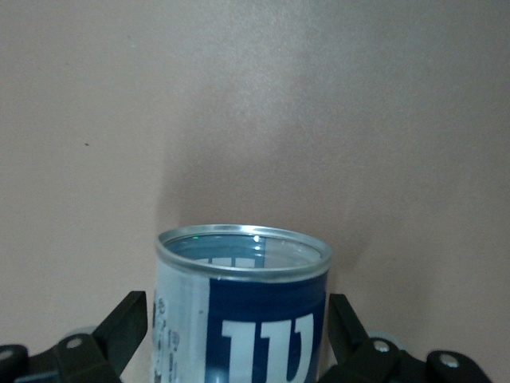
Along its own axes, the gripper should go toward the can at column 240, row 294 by 0.5 cm right and 3.5 cm up.
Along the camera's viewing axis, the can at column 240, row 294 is 10.0 cm out.
